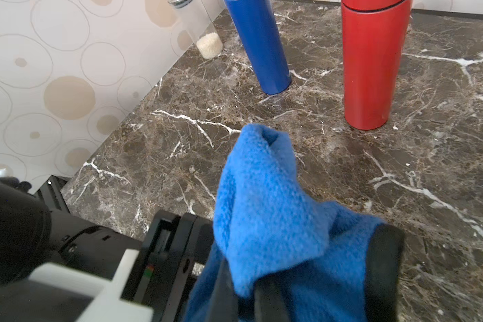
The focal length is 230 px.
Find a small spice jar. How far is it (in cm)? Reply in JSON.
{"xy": [185, 0], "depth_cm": 48.9}
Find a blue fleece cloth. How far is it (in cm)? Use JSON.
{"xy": [299, 237], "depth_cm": 7.3}
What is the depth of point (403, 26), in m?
0.228
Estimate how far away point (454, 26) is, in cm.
39.4
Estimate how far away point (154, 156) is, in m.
0.500
